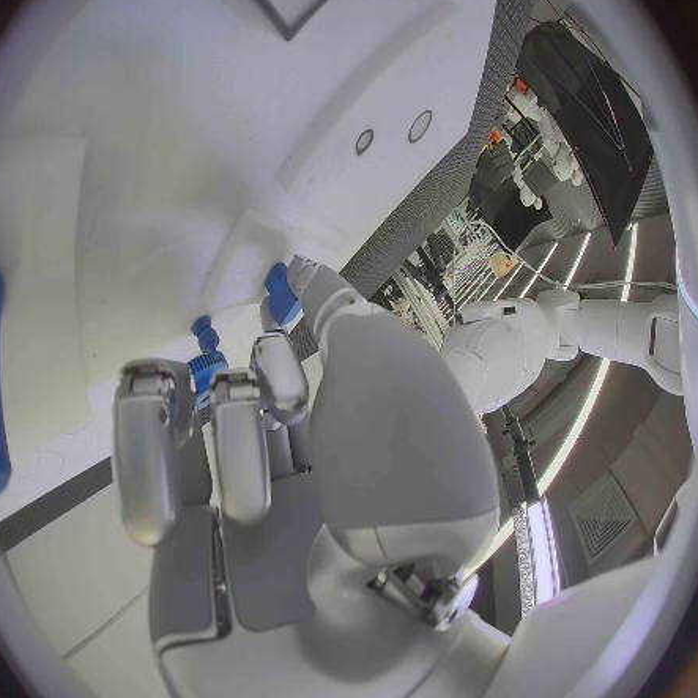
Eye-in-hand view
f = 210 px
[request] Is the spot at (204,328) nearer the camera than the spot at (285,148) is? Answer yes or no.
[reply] no
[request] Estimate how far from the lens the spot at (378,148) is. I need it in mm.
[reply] 111 millimetres
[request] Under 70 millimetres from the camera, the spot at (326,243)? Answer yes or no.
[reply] no
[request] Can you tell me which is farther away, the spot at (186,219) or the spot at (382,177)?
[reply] the spot at (382,177)
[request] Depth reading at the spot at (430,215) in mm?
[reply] 387 millimetres
